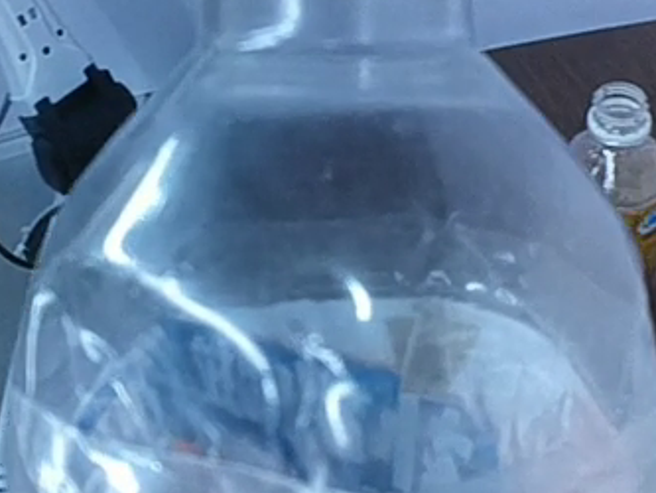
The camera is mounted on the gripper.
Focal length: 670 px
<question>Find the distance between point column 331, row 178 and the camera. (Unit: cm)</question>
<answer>6.8</answer>
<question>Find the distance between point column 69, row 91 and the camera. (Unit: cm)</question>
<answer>46.3</answer>
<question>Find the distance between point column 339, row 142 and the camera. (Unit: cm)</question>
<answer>6.8</answer>
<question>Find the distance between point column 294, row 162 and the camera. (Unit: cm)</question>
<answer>6.8</answer>
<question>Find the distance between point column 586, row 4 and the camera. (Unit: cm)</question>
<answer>69.9</answer>
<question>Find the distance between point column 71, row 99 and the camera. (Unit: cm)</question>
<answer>46.4</answer>
